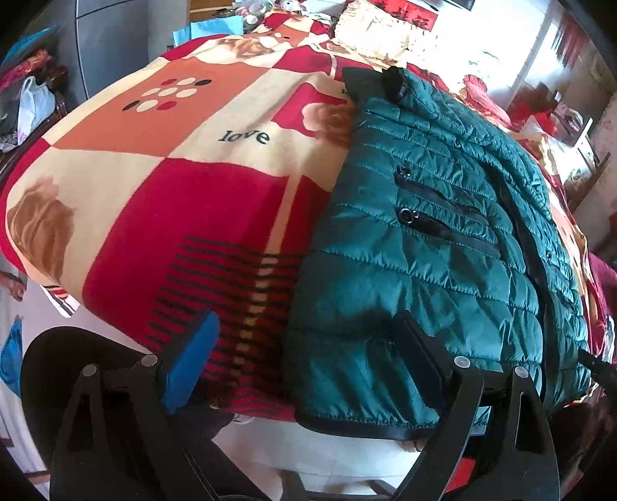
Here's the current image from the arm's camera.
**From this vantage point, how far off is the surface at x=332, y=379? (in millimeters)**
Somewhere near 98 mm.

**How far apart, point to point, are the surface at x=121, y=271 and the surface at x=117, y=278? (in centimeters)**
Best guess: 0.6 cm.

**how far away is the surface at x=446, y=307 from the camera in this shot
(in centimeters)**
I'd say 12.2 cm.

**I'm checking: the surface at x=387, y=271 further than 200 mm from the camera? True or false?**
false

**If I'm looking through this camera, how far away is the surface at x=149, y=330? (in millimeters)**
122 mm.

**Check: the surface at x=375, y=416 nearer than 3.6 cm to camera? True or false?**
false

